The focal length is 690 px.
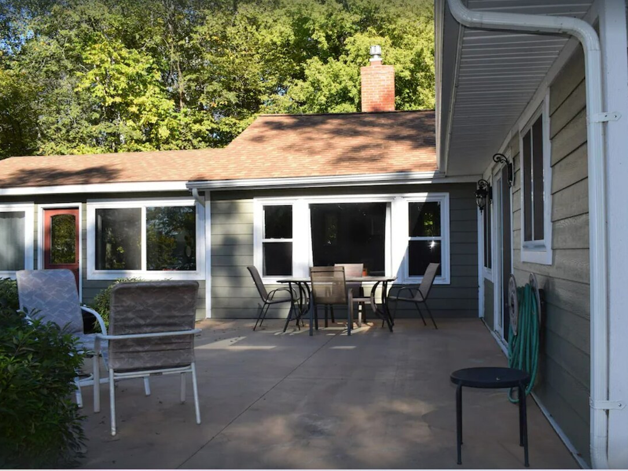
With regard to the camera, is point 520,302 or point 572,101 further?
point 520,302

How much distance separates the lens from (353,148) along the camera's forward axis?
11263 mm

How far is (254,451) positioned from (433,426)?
113 centimetres

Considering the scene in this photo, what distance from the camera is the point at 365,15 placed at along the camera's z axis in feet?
75.3

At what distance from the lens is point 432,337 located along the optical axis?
805 centimetres

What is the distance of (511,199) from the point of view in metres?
6.25

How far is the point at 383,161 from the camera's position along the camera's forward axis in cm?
1028

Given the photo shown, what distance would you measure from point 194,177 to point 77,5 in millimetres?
14642

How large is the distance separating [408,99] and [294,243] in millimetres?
13037

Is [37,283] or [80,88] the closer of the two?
[37,283]

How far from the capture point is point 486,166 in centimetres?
880

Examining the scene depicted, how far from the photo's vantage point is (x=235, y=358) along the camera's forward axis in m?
6.79

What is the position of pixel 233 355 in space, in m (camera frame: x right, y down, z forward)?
(-0.81, 1.22, 6.98)

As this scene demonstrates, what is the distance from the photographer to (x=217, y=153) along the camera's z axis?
1278cm

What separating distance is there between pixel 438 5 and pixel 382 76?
11.6m

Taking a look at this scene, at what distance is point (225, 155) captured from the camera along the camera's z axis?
1152 centimetres

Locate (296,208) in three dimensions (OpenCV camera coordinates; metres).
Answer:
(-0.26, -0.41, 10.25)

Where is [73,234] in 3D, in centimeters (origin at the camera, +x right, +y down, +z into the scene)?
(-403, -2, 1158)

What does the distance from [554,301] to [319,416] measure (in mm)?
1635

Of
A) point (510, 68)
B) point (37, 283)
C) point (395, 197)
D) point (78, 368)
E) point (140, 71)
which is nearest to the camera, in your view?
point (78, 368)

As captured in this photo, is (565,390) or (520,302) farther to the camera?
(520,302)

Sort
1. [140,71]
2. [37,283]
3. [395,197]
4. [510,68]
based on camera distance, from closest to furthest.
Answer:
[510,68], [37,283], [395,197], [140,71]

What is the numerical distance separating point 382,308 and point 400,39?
15355 millimetres
